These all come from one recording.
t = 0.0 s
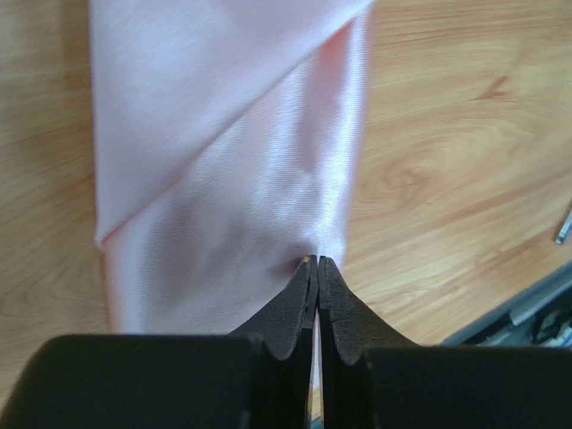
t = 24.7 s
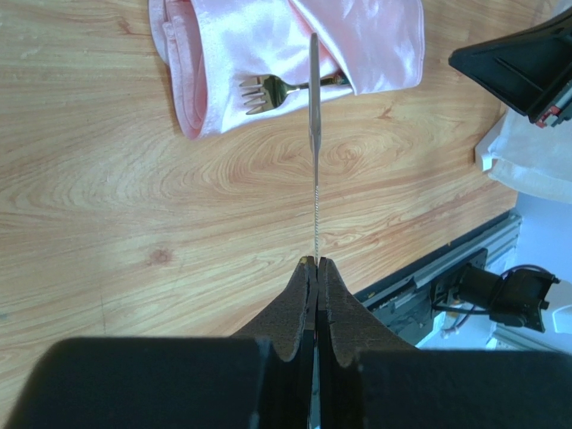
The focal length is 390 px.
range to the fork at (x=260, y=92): 0.272 meters
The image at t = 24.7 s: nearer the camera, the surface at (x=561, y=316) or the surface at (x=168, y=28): the surface at (x=168, y=28)
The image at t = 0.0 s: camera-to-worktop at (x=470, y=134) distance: 0.201 meters
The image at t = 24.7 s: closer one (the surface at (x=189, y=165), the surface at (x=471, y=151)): the surface at (x=189, y=165)
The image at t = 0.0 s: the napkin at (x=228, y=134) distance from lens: 0.136 meters
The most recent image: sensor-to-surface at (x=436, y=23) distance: 0.415 meters
